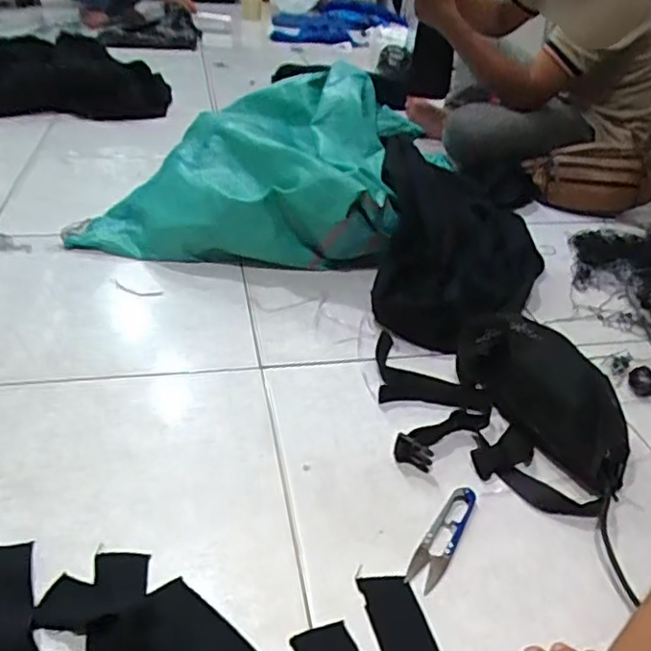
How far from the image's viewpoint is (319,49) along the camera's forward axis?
2508 millimetres

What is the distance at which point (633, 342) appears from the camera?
836 millimetres

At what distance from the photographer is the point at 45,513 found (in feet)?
1.809

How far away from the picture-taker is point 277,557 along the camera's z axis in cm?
52.8

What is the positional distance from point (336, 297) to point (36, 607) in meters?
0.539

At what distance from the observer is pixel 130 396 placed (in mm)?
693

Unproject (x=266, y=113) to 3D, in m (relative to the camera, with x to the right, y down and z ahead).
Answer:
(-0.105, -0.376, 1.109)

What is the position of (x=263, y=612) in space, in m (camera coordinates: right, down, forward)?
(-0.048, 0.224, 0.488)

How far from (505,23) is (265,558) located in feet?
4.741

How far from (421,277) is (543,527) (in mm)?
371

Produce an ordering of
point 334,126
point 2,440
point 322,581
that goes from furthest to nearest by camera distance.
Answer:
1. point 334,126
2. point 2,440
3. point 322,581

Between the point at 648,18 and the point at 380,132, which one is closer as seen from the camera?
the point at 380,132

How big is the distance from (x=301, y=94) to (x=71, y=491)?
825 mm

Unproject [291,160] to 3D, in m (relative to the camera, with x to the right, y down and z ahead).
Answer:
(-0.048, -0.230, 0.873)

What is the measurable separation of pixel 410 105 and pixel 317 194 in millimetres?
816

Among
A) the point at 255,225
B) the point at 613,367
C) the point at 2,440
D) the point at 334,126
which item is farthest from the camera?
the point at 334,126

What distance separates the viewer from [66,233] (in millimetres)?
1005

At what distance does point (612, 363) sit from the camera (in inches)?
31.07

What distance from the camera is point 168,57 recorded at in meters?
2.398

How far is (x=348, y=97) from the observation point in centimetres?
107.1

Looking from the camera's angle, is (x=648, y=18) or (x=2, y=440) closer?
(x=2, y=440)

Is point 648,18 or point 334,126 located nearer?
point 334,126

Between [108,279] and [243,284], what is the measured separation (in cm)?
19.1
